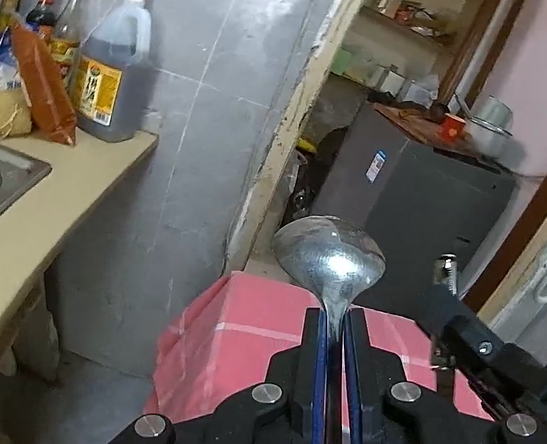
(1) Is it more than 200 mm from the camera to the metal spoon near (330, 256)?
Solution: no
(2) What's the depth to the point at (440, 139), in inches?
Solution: 42.6 in
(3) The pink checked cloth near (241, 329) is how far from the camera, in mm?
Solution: 368 mm
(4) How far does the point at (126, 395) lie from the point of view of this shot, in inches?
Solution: 37.7 in
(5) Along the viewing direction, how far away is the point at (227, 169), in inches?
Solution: 27.9 in
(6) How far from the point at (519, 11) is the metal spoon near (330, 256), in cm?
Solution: 198.2 cm
